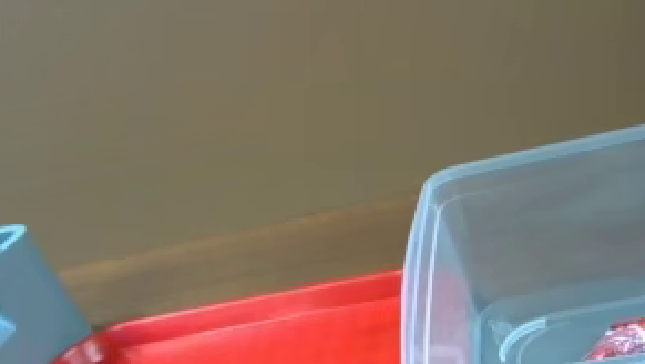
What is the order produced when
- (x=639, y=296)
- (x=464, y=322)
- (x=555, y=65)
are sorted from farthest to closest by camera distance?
(x=555, y=65) > (x=639, y=296) > (x=464, y=322)

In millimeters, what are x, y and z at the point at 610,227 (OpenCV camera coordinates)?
(159, 25, 382)

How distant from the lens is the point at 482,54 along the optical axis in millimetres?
579

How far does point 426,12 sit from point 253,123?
0.178m

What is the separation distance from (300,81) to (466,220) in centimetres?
26.8

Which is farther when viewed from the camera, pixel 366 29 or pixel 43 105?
pixel 43 105

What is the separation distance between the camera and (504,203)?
384 mm

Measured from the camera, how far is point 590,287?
15.69 inches

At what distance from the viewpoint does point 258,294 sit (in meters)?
0.552

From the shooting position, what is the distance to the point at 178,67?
0.630 metres

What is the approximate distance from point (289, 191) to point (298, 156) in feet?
0.118

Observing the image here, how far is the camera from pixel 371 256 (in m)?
0.549

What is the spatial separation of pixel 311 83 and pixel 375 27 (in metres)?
0.072

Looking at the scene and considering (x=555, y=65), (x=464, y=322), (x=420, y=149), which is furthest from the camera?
(x=420, y=149)

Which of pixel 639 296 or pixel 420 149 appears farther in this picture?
pixel 420 149

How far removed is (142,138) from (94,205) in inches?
3.47

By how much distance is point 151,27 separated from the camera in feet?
2.032

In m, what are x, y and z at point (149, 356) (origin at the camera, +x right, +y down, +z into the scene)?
(-0.118, 0.121, 0.515)

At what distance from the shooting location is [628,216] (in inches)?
14.83

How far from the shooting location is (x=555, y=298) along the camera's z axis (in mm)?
405

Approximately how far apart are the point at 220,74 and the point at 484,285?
1.046ft

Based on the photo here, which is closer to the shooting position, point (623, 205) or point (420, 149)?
point (623, 205)

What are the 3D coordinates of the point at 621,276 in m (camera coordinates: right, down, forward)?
(0.171, 0.054, 0.392)
